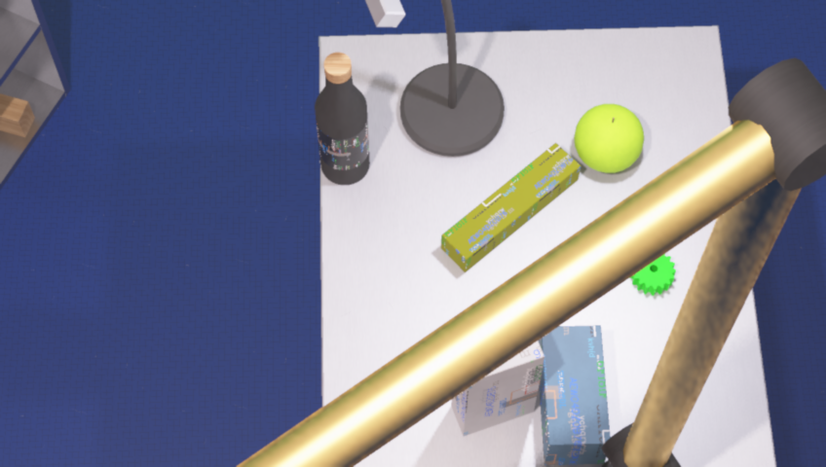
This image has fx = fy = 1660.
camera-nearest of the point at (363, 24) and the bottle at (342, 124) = bottle at (342, 124)
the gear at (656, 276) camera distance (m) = 1.93
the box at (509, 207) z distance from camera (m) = 1.95
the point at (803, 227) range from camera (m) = 2.79
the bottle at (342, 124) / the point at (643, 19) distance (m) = 1.23
